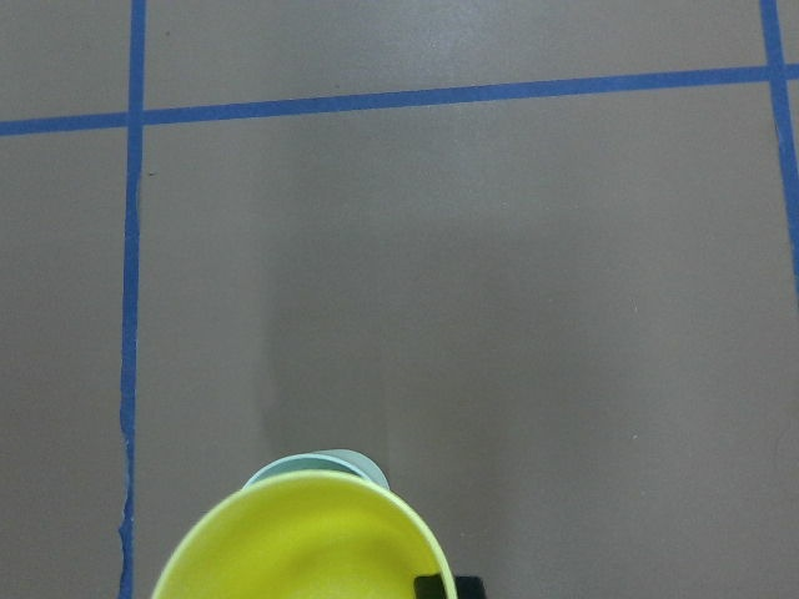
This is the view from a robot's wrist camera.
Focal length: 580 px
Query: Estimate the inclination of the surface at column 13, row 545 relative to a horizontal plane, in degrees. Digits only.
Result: 0
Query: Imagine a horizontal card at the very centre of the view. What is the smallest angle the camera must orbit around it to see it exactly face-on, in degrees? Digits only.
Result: 8
